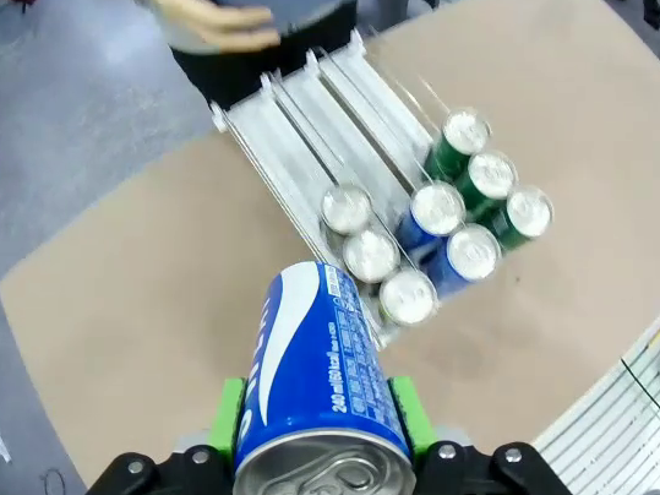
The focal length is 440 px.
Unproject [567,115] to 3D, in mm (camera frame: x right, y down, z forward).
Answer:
(366, -205, 593)

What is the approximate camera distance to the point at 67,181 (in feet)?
5.05

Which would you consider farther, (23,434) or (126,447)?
(23,434)

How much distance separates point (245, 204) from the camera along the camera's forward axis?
0.56 m

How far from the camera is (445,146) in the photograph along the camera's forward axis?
43.8cm

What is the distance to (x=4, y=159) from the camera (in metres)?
1.57

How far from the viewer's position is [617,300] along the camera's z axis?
525 millimetres

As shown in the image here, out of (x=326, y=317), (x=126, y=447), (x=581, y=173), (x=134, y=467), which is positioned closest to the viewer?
(x=134, y=467)

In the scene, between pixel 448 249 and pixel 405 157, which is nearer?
pixel 448 249

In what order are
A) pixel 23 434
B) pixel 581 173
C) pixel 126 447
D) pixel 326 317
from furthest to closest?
pixel 23 434
pixel 581 173
pixel 126 447
pixel 326 317

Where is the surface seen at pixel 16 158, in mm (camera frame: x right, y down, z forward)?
(-1370, -403, 1566)

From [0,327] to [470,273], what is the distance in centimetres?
175.3

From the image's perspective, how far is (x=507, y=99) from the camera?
597 millimetres

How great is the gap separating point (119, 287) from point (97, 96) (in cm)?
149.9

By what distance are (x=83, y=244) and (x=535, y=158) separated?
646mm

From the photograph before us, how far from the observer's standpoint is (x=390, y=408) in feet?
0.38

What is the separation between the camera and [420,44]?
62.1cm

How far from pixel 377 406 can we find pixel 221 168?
1.670 ft

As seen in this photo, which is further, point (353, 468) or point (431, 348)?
point (431, 348)

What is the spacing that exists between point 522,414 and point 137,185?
593 mm

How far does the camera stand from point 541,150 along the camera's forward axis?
0.58 metres

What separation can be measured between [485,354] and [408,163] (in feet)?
0.86

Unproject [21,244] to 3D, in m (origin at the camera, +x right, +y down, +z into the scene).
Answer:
(-1.234, -0.023, 1.466)
